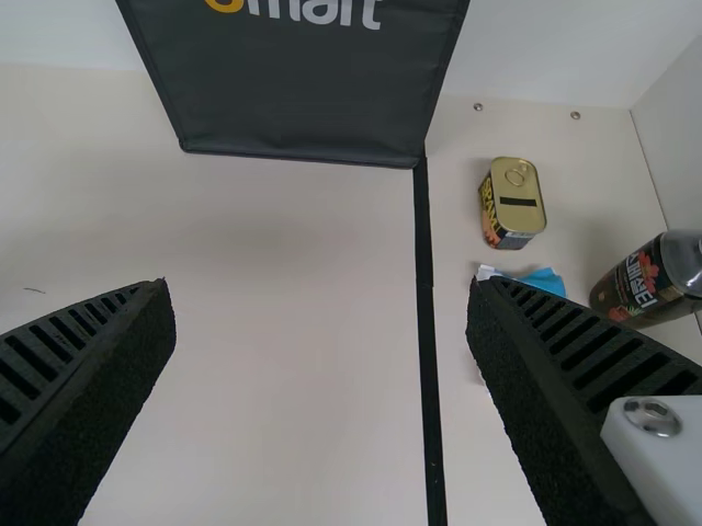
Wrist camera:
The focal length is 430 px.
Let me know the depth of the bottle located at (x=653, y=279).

386mm

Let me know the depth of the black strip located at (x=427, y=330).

453mm

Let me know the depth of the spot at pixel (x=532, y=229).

460mm

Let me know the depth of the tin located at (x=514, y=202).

475mm

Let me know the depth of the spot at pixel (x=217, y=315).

444mm

